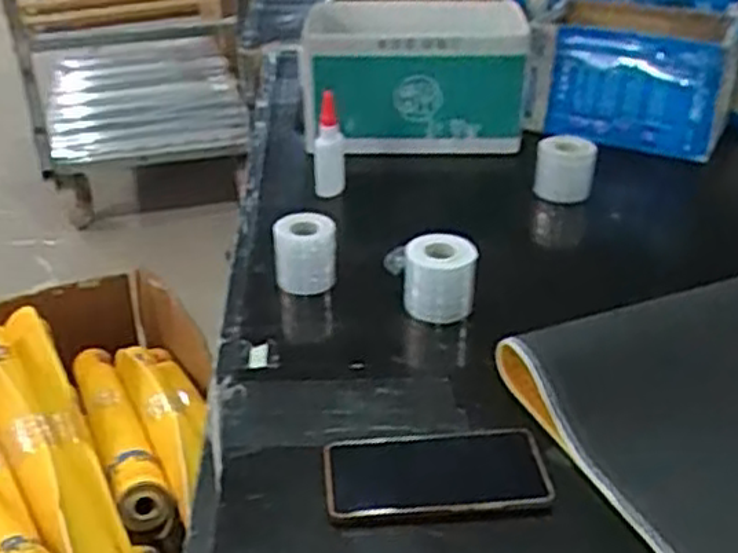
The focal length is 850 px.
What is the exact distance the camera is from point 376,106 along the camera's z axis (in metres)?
1.113

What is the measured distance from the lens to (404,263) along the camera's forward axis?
0.838 m

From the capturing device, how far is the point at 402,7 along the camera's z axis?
1153mm

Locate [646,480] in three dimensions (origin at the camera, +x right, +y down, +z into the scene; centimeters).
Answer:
(20.4, 15.1, 63.3)

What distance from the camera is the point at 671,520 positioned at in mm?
618

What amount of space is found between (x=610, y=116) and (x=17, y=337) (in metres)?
0.847

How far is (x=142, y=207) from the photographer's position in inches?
109.67

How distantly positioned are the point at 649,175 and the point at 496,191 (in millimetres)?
205

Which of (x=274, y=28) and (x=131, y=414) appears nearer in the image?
(x=131, y=414)

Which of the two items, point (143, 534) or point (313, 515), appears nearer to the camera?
point (313, 515)

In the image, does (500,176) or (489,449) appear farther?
(500,176)

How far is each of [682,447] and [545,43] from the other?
2.129 ft

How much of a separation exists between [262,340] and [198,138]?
7.270ft

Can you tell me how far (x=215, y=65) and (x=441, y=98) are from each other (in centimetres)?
186.7

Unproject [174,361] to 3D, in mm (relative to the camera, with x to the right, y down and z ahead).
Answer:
(-315, 137, 1364)

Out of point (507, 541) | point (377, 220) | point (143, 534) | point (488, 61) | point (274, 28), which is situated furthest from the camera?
point (274, 28)

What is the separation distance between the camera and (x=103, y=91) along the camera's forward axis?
9.126ft

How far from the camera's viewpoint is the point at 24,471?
89.7 cm

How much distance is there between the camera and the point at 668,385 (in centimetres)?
69.6

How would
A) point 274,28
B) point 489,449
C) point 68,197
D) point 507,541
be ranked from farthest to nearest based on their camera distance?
point 68,197 → point 274,28 → point 489,449 → point 507,541

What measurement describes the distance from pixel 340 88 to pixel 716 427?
60.2cm

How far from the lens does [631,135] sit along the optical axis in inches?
46.29

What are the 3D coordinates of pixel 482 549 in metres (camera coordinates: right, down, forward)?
(0.078, 0.189, 0.590)
